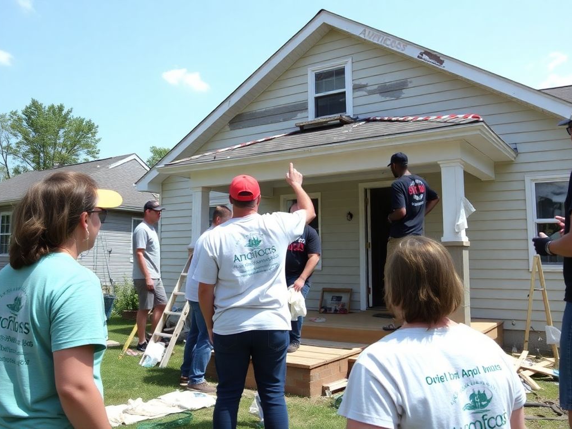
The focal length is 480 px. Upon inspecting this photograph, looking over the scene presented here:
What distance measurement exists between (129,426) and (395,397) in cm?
341

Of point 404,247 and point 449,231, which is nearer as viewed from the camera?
point 404,247

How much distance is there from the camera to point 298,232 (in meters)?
3.07

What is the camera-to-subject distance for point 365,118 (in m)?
9.26

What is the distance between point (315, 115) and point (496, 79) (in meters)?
3.41

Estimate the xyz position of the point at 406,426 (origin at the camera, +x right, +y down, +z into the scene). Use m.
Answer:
(0.32, 0.57, 1.31)

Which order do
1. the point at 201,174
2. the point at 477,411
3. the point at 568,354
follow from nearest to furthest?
the point at 477,411 < the point at 568,354 < the point at 201,174

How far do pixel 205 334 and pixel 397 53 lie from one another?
21.1 ft

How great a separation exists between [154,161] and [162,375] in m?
53.5

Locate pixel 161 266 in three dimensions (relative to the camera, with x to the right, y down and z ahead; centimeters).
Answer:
(-293, 123, 1127)

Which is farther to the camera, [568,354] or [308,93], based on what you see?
[308,93]

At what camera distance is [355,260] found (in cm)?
919

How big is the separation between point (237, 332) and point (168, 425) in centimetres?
168

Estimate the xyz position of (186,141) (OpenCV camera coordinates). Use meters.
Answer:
(-2.22, -1.64, 10.72)

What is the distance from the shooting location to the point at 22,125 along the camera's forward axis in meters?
45.0

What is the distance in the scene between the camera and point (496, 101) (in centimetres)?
806

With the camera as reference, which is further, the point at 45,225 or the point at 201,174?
the point at 201,174

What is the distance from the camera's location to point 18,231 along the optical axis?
58.7 inches

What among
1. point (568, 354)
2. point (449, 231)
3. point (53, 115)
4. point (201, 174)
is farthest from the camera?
point (53, 115)

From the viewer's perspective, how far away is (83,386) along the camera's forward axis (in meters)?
1.36

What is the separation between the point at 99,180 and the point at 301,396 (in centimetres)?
1569

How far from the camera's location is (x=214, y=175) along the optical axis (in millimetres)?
8571

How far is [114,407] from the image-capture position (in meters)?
4.33
